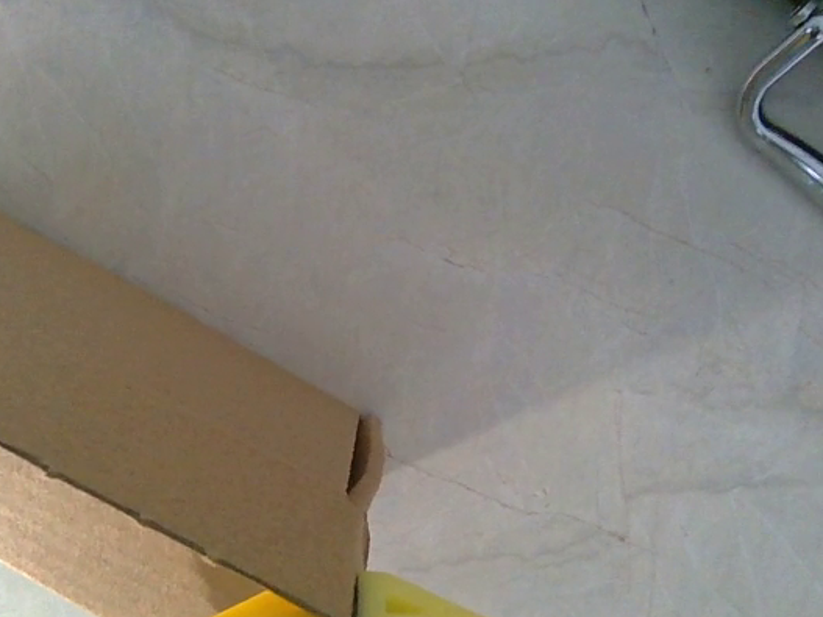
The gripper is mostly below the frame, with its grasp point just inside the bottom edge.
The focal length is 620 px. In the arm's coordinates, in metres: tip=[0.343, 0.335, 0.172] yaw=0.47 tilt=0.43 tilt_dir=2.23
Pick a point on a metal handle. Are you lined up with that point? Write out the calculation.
Metal handle: at (801, 160)
Where the gripper would land: (382, 447)
Offset right in the image ≈ 0.148 m
Offset up in the image ≈ 0.104 m
Image right, in the arm's axes = (cos(yaw), sin(yaw)) = (cos(0.47), sin(0.47)) = (0.892, 0.453)
Image up, in the arm's axes = (-sin(yaw), cos(yaw)) = (-0.453, 0.892)
Move = offset right × image right + offset up × image up = 0.148 × (0.892, 0.453) + 0.104 × (-0.453, 0.892) = (0.085, 0.160) m
Target = tip + move = (0.343, 0.335) + (0.085, 0.160) = (0.428, 0.495) m
Length of the move = √(0.085² + 0.160²) = 0.181 m
Lined up (within 0.02 m)? 0.181 ≥ 0.02, so no
